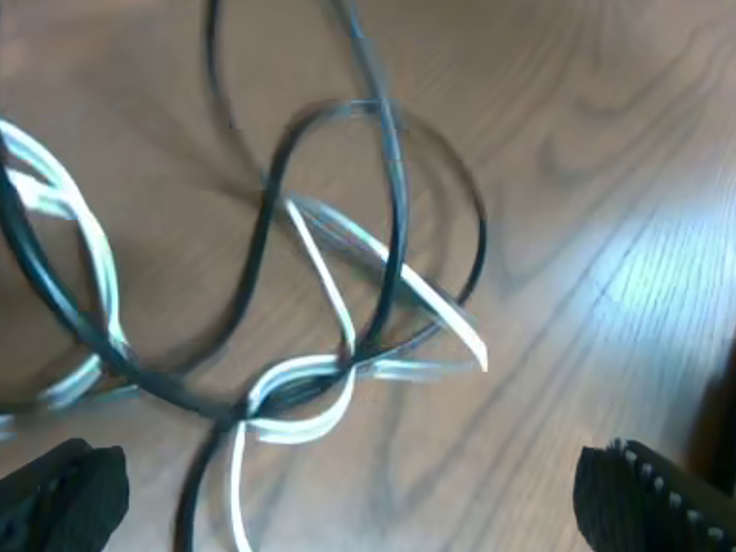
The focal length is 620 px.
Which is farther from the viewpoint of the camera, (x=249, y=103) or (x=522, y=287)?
(x=522, y=287)

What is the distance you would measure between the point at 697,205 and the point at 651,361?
6.36 inches

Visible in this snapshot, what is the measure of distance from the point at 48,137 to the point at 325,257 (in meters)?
0.124

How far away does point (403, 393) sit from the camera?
0.920 feet

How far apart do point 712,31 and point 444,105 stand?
1.344 ft

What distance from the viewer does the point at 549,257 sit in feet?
1.193

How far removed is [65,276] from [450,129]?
224 mm

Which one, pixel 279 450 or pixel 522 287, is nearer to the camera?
pixel 279 450

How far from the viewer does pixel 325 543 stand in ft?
0.788

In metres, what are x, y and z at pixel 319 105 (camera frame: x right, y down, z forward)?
(-0.025, -0.087, 0.311)

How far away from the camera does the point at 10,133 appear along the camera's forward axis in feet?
0.744

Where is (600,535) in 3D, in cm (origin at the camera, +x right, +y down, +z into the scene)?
(3.8, 4.2, 10.1)

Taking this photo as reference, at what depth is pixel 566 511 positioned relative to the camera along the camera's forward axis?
1.010ft

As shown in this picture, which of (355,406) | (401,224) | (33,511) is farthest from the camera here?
(401,224)

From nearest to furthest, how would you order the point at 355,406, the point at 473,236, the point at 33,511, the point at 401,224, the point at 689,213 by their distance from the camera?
the point at 33,511, the point at 355,406, the point at 401,224, the point at 473,236, the point at 689,213

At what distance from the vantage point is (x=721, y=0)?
645 millimetres

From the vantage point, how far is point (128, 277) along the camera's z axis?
233 millimetres

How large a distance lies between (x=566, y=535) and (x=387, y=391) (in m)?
0.118

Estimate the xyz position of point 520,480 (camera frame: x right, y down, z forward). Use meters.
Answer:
(0.073, 0.098, 0.299)

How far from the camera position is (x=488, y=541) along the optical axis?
27.8 centimetres

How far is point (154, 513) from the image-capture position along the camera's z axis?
212 mm

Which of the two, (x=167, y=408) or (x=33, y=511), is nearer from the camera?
(x=33, y=511)

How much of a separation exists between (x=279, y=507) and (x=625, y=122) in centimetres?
37.7
